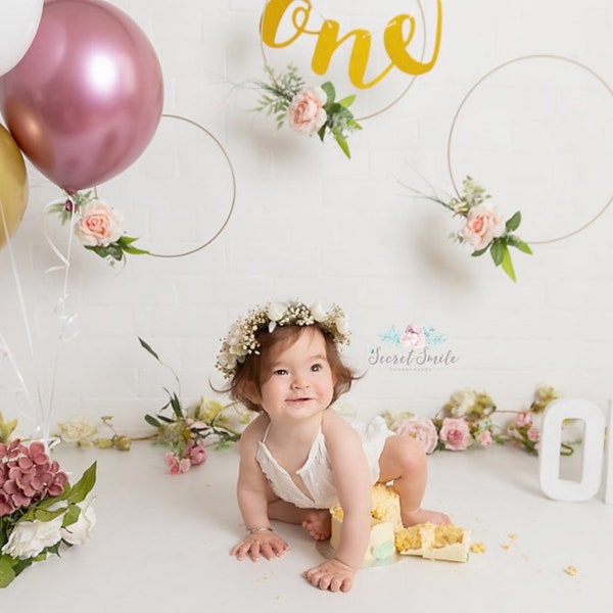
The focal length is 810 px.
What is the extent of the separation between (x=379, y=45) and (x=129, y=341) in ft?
4.25

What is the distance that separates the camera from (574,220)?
2744mm

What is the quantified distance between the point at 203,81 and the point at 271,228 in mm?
523

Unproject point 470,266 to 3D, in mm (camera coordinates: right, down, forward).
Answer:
(559, -138, 2773)

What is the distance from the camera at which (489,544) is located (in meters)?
2.09

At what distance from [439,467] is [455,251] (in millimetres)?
720

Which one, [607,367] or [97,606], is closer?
[97,606]

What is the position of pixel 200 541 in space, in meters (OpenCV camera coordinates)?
(-0.28, 0.61, 2.12)

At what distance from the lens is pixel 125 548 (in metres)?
2.10

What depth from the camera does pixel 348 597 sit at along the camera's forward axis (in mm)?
1851

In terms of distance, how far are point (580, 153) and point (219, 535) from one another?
1.69 meters

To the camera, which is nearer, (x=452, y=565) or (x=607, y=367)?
(x=452, y=565)

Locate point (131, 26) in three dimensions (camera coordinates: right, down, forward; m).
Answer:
(-0.42, -0.68, 1.97)

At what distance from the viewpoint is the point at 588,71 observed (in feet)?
8.68

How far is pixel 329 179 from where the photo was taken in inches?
106

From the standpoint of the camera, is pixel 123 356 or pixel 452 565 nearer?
pixel 452 565

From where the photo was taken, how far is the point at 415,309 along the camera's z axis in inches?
110

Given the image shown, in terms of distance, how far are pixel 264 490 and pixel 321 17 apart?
1477mm

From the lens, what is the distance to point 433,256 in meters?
2.76

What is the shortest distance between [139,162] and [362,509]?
1392 millimetres

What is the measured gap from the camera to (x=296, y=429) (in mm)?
2002
